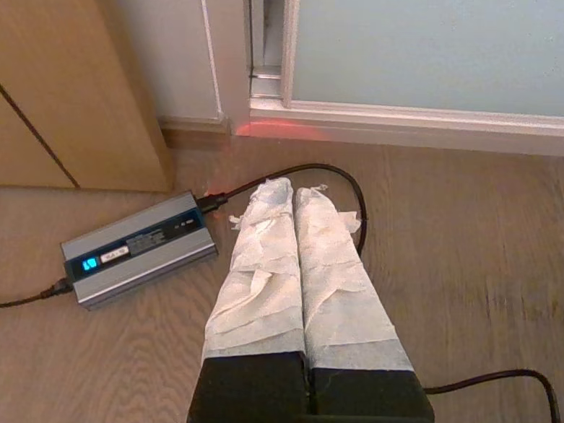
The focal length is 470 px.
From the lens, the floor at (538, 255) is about 80 centimeters away.
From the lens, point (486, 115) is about 82 centimeters away.
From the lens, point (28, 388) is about 68 centimeters away.
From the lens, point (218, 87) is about 75 centimeters away.
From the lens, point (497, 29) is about 66 centimeters away.
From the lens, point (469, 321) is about 74 centimeters away.
